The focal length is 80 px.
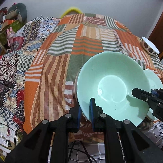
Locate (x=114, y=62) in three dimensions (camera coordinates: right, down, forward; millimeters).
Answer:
(66, -39, 143)

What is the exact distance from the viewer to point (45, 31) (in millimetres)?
490

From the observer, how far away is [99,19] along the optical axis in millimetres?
506

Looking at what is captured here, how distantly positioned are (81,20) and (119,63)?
60.2cm

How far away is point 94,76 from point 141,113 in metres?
0.125

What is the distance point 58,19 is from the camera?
61.6 centimetres

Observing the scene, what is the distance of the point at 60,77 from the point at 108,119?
171 millimetres

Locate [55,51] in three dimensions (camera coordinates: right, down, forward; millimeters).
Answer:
(-100, -109, 262)

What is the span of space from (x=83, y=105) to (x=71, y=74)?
0.399 feet

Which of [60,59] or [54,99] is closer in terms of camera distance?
[54,99]

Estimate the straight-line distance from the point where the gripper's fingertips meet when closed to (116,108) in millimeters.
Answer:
64

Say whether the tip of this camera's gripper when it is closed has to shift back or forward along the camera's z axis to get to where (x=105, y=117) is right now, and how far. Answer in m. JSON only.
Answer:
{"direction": "back", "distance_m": 0.060}

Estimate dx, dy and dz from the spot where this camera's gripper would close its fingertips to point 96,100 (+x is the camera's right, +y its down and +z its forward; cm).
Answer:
(1.8, 0.2, 0.9)

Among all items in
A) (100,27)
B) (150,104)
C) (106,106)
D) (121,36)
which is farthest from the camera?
(100,27)

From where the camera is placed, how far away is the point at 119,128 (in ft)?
0.193

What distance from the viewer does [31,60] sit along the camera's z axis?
39.7 cm

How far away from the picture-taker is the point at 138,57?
236 millimetres

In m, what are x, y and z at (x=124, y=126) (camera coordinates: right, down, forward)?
(0.040, 0.043, 0.055)

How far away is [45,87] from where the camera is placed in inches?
7.32

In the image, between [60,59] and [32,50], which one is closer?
[60,59]

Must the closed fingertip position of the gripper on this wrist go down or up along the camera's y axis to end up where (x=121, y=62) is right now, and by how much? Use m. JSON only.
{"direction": "up", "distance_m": 0.073}

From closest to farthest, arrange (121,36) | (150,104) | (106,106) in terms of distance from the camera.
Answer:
(150,104)
(106,106)
(121,36)

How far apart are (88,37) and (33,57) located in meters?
0.357

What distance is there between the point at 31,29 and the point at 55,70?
27.72 inches

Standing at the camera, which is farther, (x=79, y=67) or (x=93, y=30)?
(x=93, y=30)

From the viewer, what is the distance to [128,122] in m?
0.058

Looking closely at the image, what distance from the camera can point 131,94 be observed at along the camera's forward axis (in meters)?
0.143
